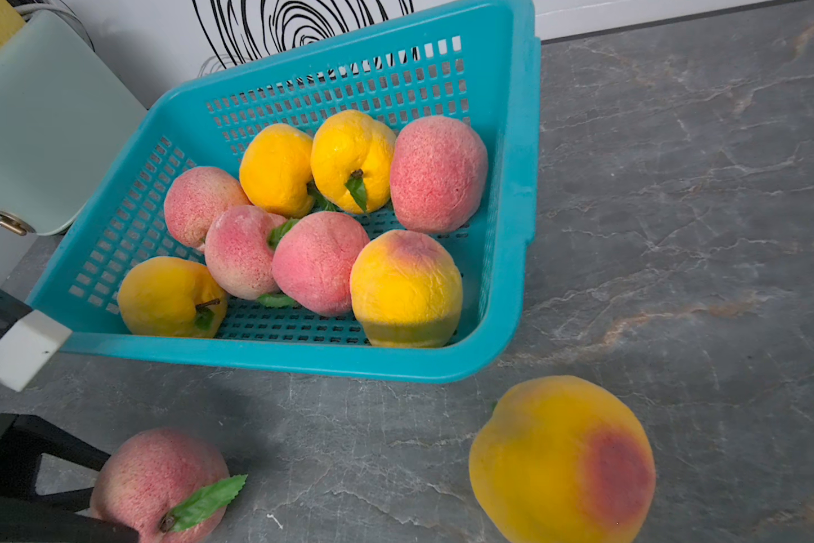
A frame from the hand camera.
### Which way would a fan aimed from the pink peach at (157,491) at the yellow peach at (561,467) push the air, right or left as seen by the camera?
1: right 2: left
1

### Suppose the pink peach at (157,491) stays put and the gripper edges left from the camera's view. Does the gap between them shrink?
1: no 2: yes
2

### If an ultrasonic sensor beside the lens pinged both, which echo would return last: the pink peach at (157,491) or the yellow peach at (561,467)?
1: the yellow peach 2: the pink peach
2

